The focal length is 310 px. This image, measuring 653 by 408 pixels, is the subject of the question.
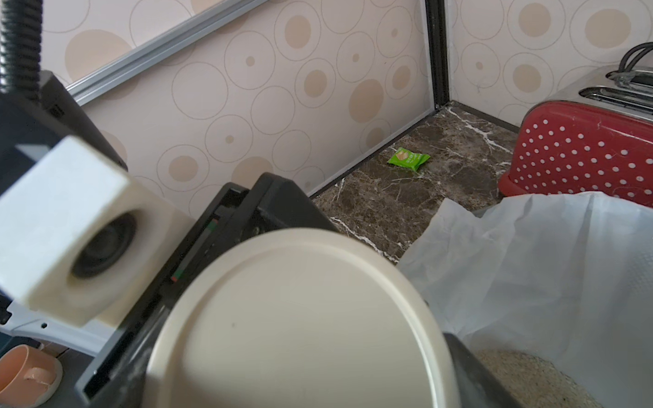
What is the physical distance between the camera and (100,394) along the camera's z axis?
0.229ft

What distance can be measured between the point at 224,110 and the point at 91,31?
24.4 cm

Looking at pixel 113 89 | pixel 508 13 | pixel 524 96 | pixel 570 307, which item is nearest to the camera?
pixel 570 307

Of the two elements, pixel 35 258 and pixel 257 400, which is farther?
pixel 257 400

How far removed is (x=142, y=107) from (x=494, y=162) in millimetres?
701

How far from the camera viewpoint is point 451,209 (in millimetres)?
269

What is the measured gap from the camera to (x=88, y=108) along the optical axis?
0.482 metres

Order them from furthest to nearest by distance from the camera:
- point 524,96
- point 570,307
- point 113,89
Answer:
point 524,96 > point 113,89 > point 570,307

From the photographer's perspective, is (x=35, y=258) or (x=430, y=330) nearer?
(x=35, y=258)

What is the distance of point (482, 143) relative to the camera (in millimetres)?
706

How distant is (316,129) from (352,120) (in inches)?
4.01

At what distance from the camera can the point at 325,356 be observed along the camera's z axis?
8.6cm

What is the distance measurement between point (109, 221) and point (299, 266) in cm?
5.0

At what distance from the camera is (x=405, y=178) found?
0.708m

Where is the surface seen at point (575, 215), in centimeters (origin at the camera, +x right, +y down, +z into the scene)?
(18.9, 0.7, 25.3)

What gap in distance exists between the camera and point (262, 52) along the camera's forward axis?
583mm

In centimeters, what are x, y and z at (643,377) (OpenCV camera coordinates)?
(28.3, 14.4, 31.4)

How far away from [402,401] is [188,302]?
6.0 centimetres

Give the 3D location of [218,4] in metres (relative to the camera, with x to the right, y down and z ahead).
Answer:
(-0.184, -0.318, 0.488)

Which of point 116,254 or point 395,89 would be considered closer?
point 116,254

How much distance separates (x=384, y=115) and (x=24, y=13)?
0.808 metres

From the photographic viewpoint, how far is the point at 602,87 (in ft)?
1.496

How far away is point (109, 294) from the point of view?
0.253ft
